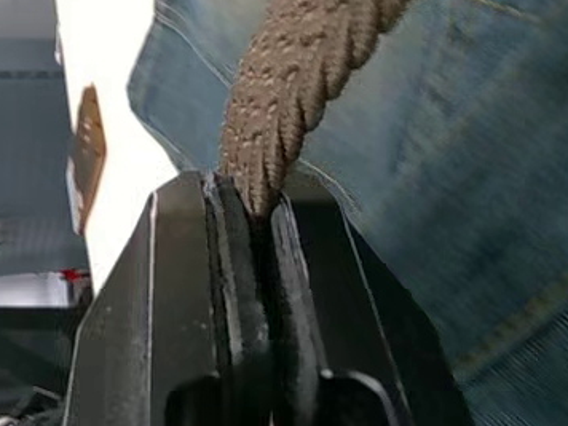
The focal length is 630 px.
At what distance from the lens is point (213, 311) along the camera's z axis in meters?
0.06

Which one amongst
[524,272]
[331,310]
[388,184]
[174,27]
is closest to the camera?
[331,310]

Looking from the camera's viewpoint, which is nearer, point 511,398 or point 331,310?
point 331,310

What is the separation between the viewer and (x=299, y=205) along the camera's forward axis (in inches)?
2.89

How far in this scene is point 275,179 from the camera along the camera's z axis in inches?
2.97

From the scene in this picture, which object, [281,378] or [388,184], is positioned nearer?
[281,378]

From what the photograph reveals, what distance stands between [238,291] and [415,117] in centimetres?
10.3

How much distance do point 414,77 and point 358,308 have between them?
4.07 inches

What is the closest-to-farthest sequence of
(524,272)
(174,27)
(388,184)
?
(524,272), (388,184), (174,27)

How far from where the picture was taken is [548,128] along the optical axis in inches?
4.90

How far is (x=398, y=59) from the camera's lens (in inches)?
6.27

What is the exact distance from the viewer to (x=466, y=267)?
0.475 feet

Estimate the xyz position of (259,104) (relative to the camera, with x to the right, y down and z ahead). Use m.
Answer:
(-0.003, -0.014, 0.077)

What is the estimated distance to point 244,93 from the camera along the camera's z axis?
0.08 meters

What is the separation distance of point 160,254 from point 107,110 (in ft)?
1.65

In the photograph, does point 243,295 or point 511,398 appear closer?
point 243,295

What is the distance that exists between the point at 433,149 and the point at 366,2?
9.1 cm

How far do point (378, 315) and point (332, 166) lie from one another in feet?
0.44

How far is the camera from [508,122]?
0.436 feet

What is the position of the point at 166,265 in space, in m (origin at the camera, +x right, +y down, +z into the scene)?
(-0.013, 0.005, 0.066)

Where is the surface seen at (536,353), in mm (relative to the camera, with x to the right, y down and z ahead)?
(49, 27, 132)

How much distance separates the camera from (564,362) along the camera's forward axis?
12.7 cm

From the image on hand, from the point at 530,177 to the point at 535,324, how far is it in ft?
0.10
